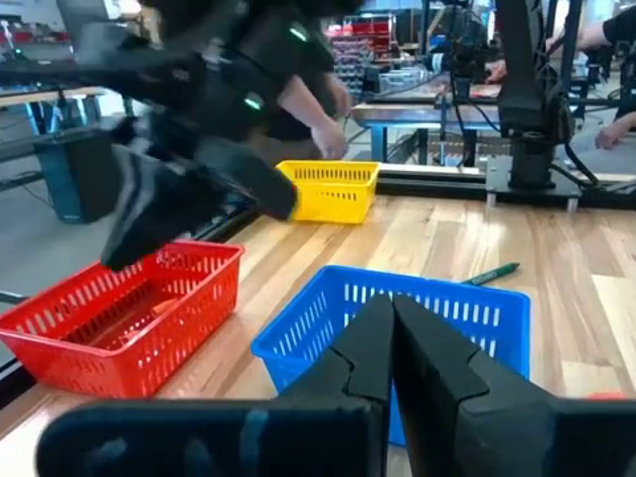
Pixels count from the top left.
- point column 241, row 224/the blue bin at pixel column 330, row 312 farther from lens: Point column 241, row 224.
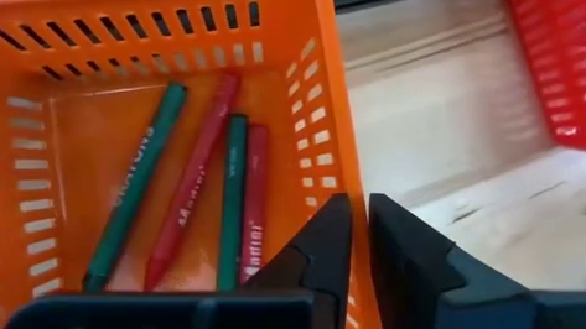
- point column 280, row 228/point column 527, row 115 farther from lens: Point column 527, row 115.
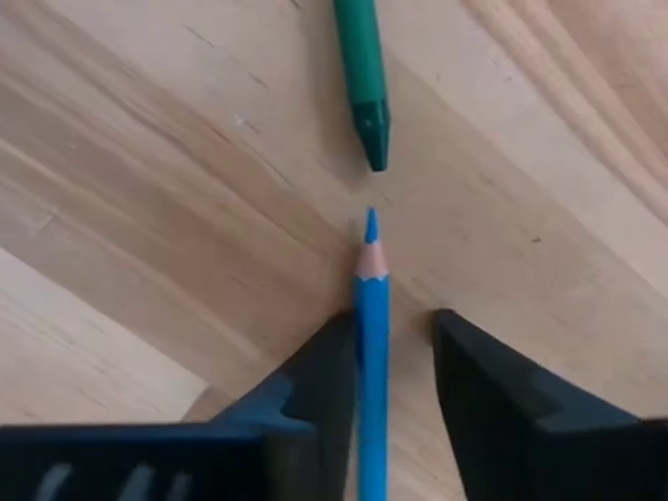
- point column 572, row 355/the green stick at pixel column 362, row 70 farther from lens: Point column 572, row 355.
